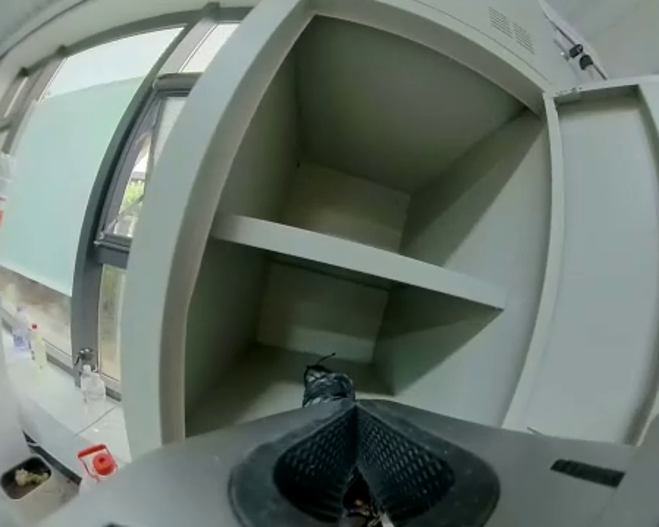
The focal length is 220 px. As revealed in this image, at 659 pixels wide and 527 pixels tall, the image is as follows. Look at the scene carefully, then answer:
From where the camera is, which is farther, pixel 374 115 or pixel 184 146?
pixel 374 115

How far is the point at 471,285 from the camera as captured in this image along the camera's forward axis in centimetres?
16.9

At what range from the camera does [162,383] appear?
10.4 cm

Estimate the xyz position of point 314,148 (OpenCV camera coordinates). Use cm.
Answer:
(-3.4, -25.0, 46.9)

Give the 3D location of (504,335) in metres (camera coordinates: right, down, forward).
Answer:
(0.167, 0.065, 0.167)

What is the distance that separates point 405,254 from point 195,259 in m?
0.43

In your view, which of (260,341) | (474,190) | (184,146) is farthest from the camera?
(260,341)

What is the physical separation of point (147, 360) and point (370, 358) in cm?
49.3

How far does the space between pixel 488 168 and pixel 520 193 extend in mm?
84

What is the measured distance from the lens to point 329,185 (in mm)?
537

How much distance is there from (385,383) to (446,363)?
198 mm

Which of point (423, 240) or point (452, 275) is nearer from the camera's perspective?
point (452, 275)

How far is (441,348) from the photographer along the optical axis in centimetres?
26.1

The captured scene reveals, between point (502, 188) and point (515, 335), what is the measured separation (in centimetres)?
17.7

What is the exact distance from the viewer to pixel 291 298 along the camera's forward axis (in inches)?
20.03

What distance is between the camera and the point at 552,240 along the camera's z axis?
127 millimetres

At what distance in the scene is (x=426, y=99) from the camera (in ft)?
0.77

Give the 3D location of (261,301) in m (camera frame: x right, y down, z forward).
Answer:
(-0.155, 0.085, 0.494)

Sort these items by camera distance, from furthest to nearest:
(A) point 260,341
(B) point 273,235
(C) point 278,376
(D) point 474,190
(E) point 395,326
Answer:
(A) point 260,341
(E) point 395,326
(C) point 278,376
(D) point 474,190
(B) point 273,235

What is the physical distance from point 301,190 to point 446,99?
1.226 ft

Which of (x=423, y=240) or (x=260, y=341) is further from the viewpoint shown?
(x=260, y=341)

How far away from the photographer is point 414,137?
32.5 cm

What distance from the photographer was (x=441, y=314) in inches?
11.18
